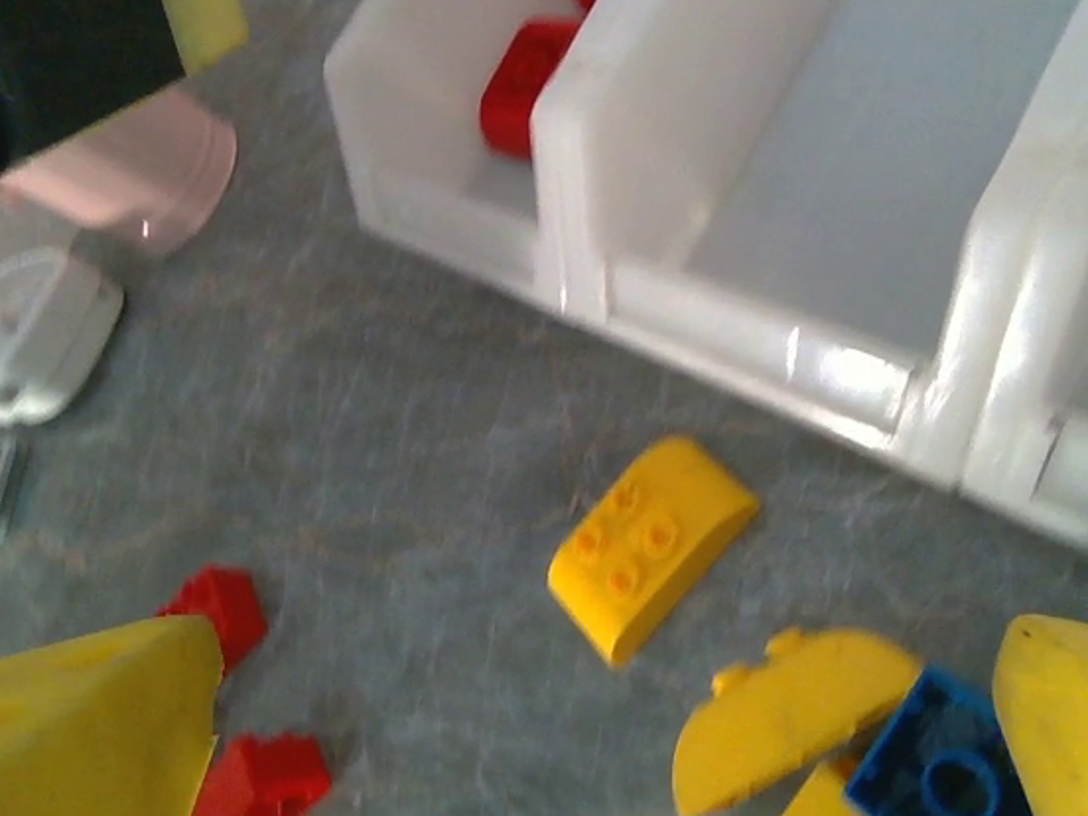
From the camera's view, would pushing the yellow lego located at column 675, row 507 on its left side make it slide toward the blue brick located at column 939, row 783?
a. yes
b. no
a
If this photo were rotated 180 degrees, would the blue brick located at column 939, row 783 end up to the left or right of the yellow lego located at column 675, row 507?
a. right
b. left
b
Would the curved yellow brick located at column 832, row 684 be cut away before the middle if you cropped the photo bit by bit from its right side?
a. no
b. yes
b
